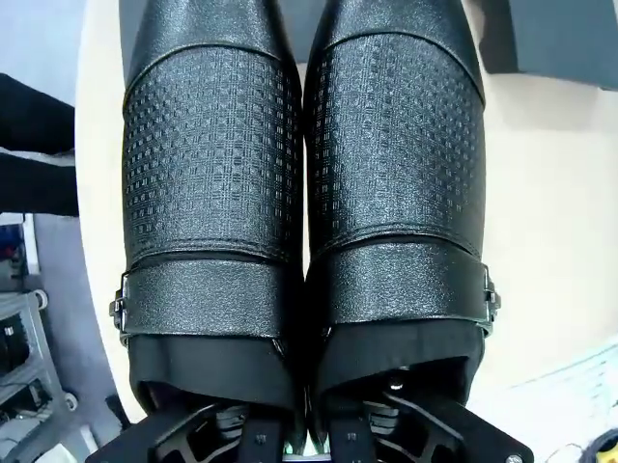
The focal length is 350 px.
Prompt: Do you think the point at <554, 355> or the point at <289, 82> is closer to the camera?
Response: the point at <289, 82>

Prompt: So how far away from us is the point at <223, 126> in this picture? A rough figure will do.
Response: 10 centimeters

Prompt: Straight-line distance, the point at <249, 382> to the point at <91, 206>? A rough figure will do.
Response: 34 centimeters

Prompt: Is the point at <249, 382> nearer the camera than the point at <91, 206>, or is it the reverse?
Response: the point at <249, 382>

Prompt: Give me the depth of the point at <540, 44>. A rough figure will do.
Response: 28 centimeters

